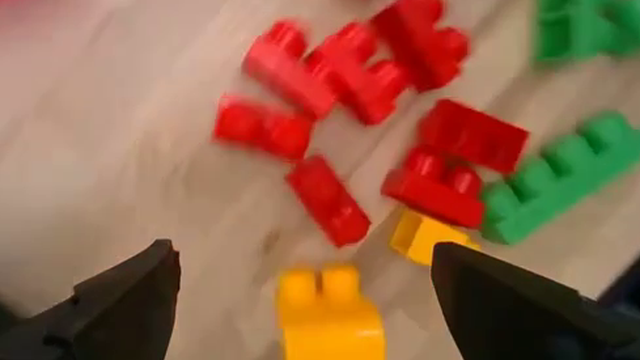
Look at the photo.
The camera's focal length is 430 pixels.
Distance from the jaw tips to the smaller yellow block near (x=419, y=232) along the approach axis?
6.6 in.
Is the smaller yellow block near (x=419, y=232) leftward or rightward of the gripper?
Right.
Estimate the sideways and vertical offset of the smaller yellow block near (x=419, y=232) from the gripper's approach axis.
Right by 3.7 in, down by 2.8 in.
